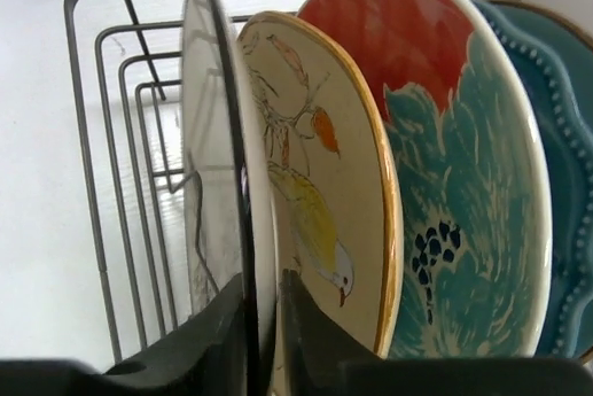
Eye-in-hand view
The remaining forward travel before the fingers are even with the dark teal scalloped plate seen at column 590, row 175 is 0.027 metres.
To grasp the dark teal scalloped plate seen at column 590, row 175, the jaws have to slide right.
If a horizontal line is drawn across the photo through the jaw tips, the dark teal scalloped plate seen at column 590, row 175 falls above it.
